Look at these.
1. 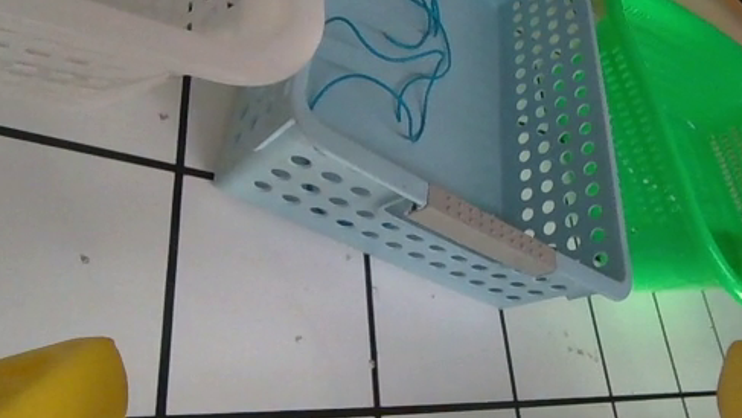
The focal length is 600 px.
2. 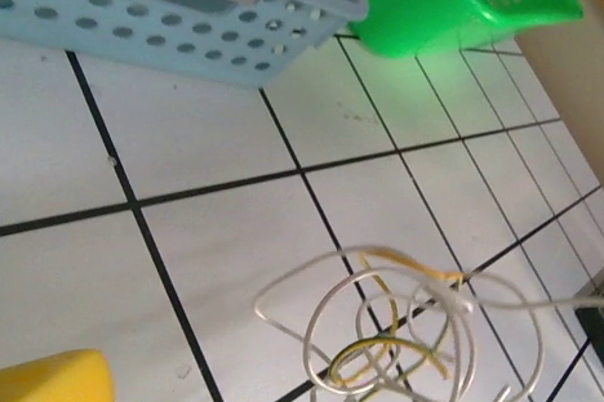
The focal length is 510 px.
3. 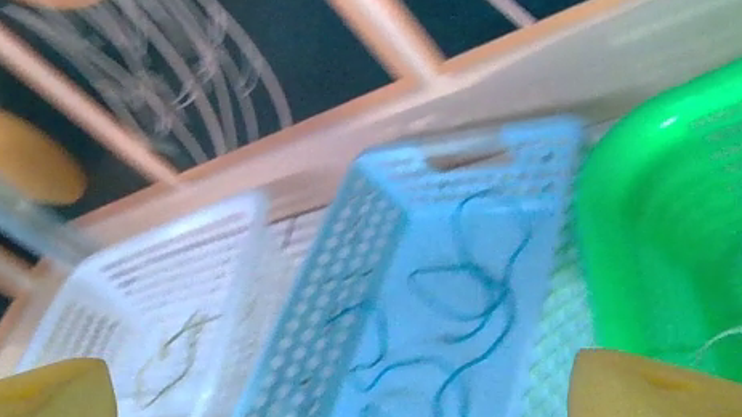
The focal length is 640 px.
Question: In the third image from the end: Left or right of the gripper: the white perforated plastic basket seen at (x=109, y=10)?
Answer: Left.

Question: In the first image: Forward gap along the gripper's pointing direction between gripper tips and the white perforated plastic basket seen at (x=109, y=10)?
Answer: ~7.8 centimetres.

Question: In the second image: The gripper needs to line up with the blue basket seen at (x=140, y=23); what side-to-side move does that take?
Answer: Left: 9.3 centimetres.

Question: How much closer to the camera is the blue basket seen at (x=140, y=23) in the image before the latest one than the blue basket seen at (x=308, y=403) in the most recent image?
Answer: 26.5 centimetres.

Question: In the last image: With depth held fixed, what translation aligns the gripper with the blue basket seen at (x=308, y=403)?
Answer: Left: 1.4 centimetres / down: 31.1 centimetres.

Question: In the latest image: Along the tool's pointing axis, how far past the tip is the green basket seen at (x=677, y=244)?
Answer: ~22.3 centimetres.

